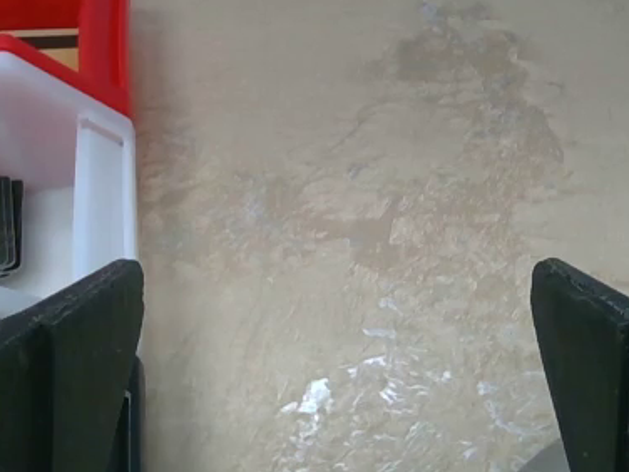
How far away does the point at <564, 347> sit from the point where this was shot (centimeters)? 12.8 cm or so.
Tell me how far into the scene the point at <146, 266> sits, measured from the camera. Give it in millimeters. 301 mm.
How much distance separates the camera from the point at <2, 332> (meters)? Depth: 0.103 m.
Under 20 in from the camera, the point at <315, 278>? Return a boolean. true
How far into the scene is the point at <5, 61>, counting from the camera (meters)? Approximately 0.266 m.
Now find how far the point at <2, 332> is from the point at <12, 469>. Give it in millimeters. roughly 21 mm
